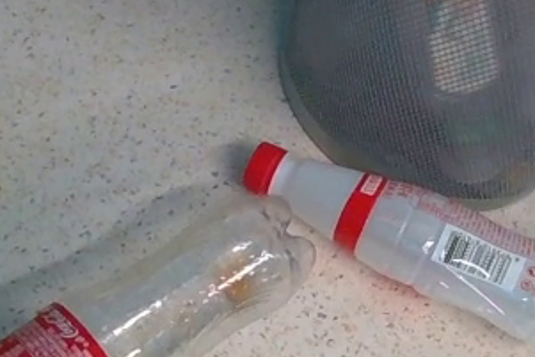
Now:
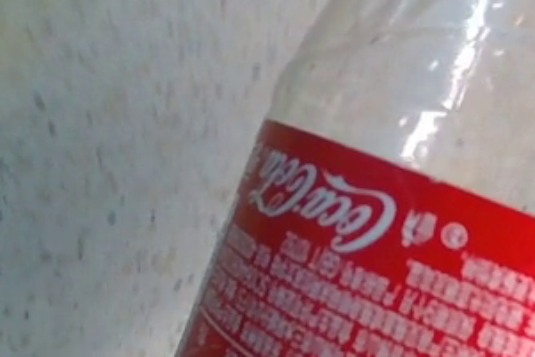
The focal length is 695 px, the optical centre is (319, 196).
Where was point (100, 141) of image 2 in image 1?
out of view
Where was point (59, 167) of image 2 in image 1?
out of view
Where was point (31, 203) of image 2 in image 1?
out of view
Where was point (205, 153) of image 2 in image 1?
out of view
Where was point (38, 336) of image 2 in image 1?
out of view
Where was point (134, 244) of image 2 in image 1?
out of view
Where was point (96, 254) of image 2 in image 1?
out of view
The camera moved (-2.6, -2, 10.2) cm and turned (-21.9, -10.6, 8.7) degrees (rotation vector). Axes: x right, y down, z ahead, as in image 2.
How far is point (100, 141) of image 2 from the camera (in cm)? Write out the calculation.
Match in image 1: out of view, so can't triangulate
Estimated depth ≈ 24.8 cm
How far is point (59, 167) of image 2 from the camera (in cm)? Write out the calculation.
Match in image 1: out of view, so can't triangulate
Estimated depth ≈ 24.5 cm
